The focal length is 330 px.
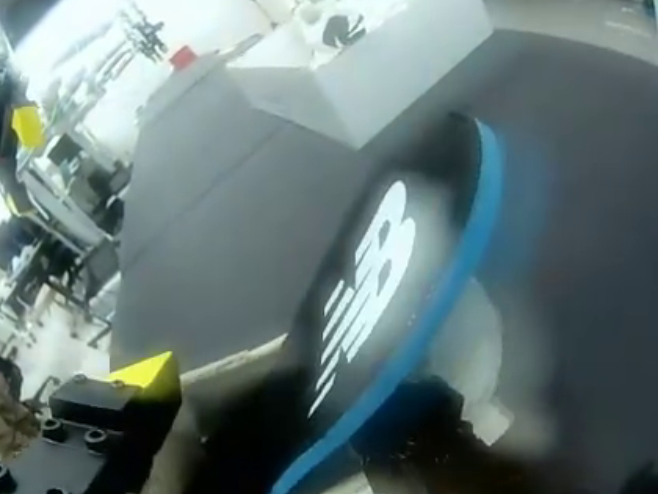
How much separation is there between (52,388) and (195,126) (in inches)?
96.68

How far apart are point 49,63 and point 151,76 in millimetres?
2919

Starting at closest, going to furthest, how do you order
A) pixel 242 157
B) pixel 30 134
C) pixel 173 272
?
pixel 30 134 < pixel 173 272 < pixel 242 157

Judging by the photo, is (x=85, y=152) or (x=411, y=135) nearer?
(x=411, y=135)

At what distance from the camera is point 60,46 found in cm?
86.0

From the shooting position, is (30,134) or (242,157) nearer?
(30,134)

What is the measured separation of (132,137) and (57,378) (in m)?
2.979

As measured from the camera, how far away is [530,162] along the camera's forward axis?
220 millimetres

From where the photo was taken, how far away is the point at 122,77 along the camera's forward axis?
9.981 feet

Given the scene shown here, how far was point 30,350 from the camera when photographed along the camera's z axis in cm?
255.0

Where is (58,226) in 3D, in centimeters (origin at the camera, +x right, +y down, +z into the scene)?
(-165.2, -11.7, 154.5)

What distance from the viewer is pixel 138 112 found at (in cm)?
334.5

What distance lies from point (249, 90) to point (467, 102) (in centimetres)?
38.8

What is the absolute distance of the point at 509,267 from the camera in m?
0.189

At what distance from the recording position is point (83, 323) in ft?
6.989

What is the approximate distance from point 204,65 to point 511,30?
1.919 metres

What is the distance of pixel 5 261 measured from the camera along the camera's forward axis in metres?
2.914

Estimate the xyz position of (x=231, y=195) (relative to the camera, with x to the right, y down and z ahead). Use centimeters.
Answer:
(-13.1, -7.0, 42.8)

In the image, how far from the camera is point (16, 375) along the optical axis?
143.7 centimetres

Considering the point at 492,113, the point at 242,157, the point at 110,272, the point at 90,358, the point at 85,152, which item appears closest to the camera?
the point at 492,113

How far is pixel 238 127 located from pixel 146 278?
0.330 meters

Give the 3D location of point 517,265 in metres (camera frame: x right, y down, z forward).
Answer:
(0.122, 0.013, 0.186)

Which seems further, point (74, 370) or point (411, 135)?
point (74, 370)
